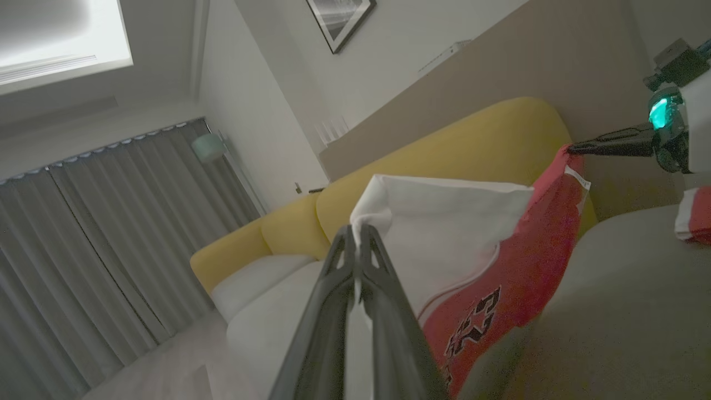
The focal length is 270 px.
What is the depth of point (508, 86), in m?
0.816
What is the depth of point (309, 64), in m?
1.803
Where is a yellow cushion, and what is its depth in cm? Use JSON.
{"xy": [495, 148], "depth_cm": 63.6}
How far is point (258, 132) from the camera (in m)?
2.263
